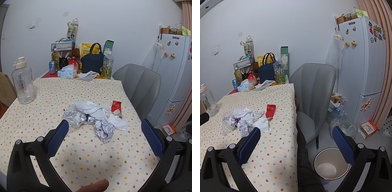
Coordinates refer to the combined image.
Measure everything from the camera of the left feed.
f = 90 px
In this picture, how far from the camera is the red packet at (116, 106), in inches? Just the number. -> 16.8
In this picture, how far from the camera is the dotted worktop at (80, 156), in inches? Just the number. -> 8.5
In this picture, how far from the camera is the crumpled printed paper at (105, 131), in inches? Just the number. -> 10.2
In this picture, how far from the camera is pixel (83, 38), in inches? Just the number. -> 36.4
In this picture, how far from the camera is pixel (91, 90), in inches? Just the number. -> 21.9
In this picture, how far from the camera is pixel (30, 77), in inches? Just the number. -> 14.2
